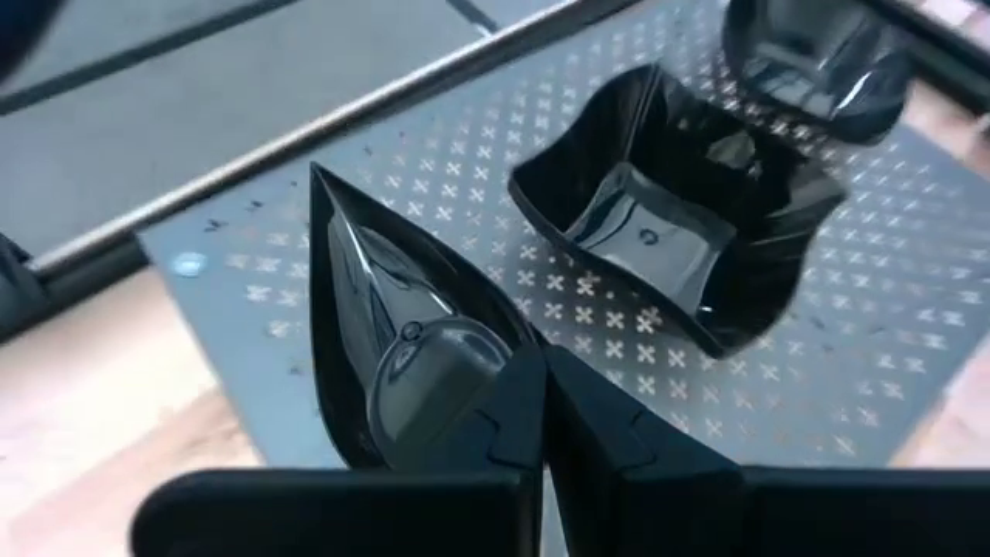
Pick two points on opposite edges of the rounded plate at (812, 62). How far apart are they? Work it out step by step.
Physical size ~ 7.6 cm
Opposite edges: (730, 71), (911, 71)
Size in the image = 911 - 730 = 181 px
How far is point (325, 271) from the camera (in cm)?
13.4
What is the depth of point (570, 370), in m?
0.090
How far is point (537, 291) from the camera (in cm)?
17.8
